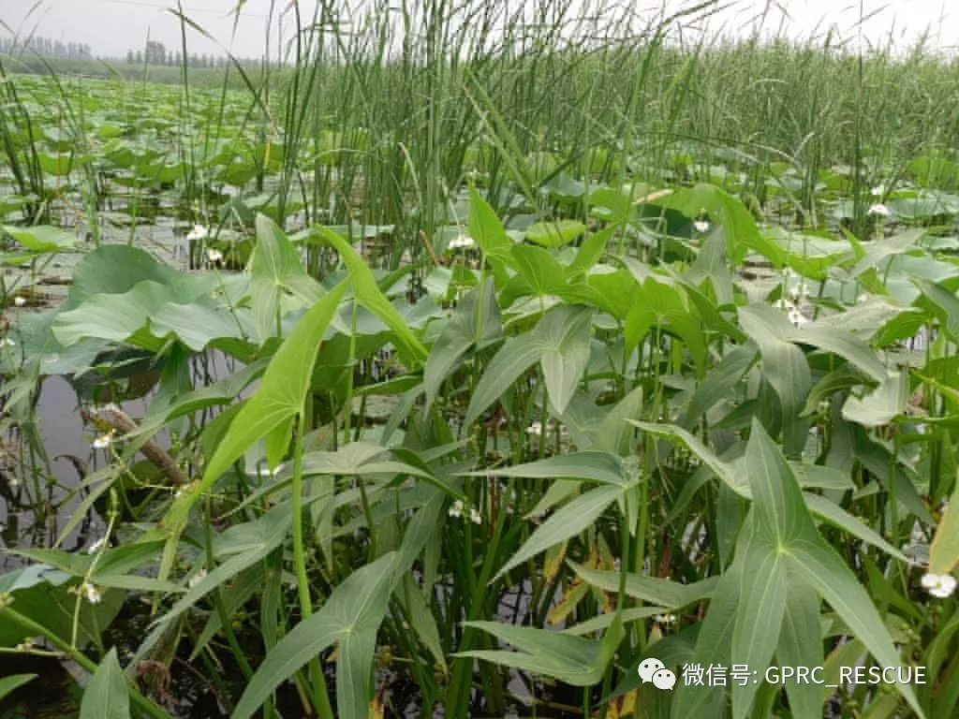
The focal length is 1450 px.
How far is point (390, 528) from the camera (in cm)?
196.8
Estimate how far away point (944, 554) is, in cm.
150.2
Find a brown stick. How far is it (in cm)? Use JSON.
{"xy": [148, 447], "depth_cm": 194.2}
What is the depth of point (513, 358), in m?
1.777
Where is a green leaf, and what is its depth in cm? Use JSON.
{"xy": [272, 394], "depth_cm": 140.5}
